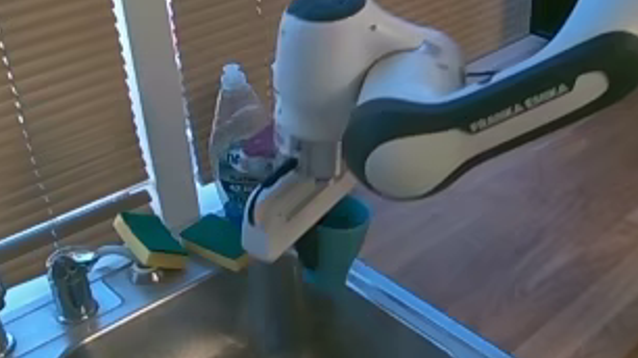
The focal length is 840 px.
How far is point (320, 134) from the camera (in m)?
0.79
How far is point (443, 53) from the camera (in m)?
0.77
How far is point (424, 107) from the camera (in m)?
0.69
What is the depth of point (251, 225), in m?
0.82
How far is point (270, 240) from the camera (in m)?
0.82
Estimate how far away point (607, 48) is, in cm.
64.7
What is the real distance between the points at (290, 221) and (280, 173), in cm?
5.9
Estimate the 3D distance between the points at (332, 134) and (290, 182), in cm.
6.9
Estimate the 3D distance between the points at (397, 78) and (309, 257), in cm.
29.9
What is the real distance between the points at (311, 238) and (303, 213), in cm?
7.1
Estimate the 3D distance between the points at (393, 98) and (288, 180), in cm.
17.4
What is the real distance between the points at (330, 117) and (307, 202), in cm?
11.3
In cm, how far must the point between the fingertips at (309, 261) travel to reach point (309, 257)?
2.8
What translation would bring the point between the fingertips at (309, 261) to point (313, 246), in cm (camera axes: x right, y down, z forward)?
0.8, -2.1, -3.7
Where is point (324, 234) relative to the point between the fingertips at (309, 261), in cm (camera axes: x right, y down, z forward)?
1.9, -3.4, -2.7
